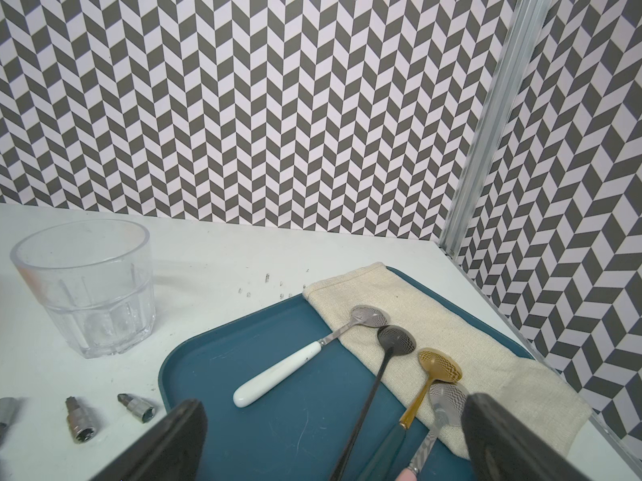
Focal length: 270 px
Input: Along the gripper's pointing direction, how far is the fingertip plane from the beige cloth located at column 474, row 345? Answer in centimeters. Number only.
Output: 15
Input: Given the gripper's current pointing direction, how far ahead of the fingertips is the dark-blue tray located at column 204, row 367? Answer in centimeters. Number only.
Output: 10
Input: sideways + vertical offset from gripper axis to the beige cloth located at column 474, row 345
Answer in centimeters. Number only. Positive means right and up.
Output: (+17, -13)
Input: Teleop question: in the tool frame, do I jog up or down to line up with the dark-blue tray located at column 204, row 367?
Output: down
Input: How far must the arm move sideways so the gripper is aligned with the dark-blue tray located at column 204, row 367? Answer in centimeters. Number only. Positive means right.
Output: -10
